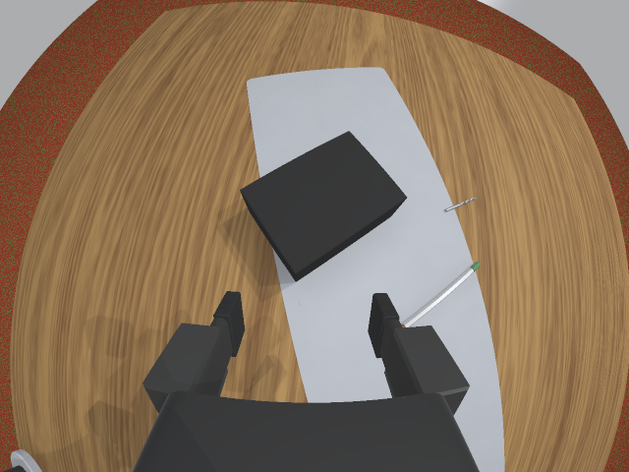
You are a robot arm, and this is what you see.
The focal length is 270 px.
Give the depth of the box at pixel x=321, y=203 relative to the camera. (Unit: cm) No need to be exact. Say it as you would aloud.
Twenty-two centimetres.
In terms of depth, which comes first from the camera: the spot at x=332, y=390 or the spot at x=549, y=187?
The spot at x=332, y=390.
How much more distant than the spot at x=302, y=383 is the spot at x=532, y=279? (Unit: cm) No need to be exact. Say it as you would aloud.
Four centimetres.
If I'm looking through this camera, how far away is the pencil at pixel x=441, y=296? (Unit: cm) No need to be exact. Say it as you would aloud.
Twenty-four centimetres.
